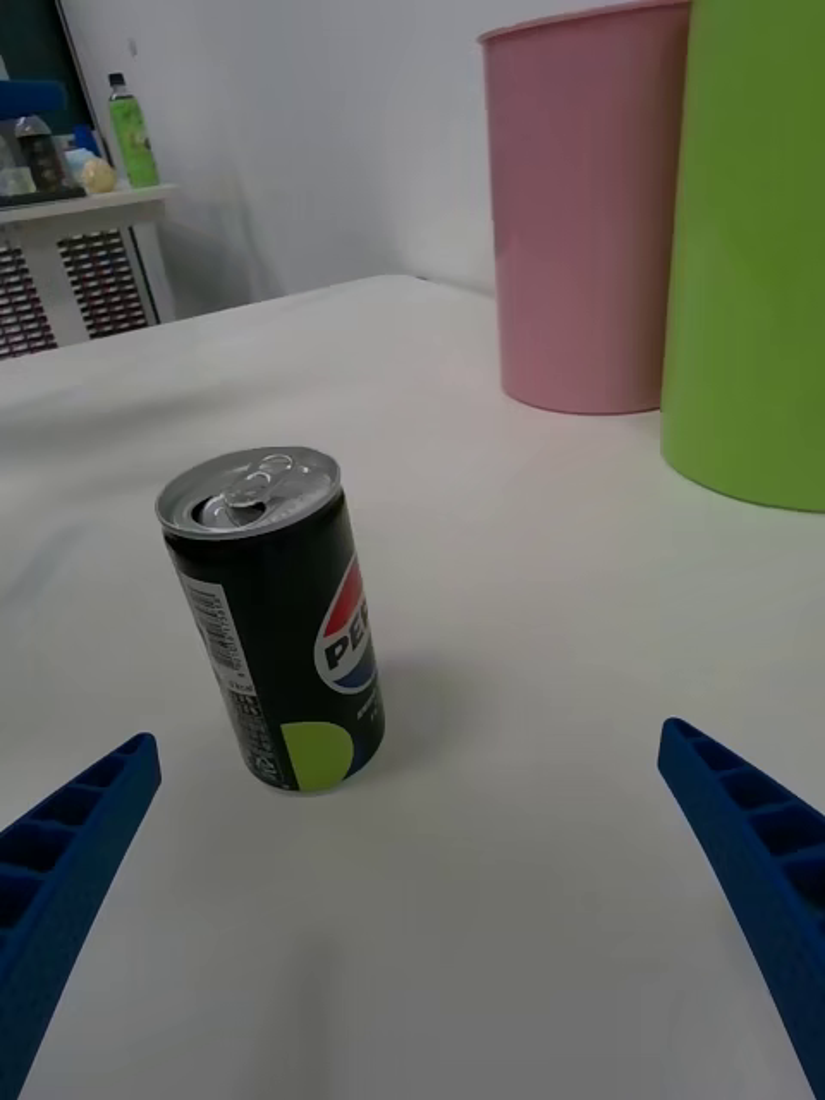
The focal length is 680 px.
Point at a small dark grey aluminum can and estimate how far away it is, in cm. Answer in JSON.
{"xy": [277, 624], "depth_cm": 18.6}
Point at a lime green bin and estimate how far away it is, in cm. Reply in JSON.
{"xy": [755, 241], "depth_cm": 28.9}
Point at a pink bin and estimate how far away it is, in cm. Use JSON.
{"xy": [585, 200], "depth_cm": 38.6}
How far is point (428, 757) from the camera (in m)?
0.23
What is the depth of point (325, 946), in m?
0.18
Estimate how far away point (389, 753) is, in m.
0.24
